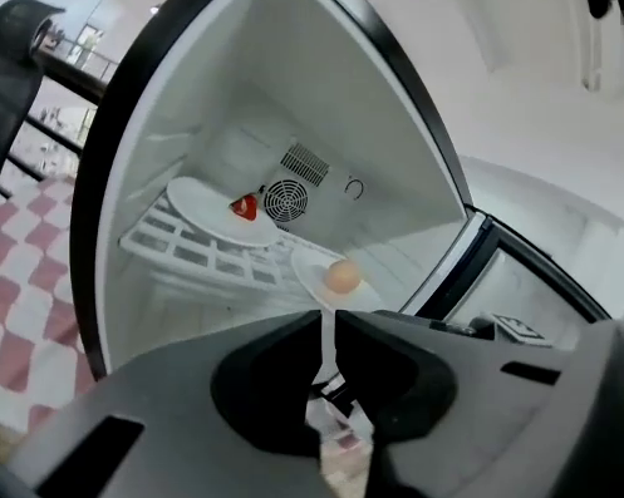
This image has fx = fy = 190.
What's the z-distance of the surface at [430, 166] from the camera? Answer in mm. 165 millimeters
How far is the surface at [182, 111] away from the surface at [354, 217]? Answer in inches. 14.5 inches
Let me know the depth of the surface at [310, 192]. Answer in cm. 34.1 centimeters
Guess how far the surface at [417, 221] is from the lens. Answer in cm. 30.2 centimeters
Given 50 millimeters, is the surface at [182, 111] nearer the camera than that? nope
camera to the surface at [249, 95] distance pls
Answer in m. 0.213 meters
